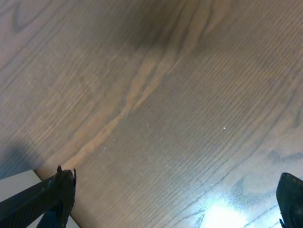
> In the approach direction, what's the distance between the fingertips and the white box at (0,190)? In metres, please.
Approximately 0.139 metres.
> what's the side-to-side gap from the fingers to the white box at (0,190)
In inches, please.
Roughly 9.6 inches left.
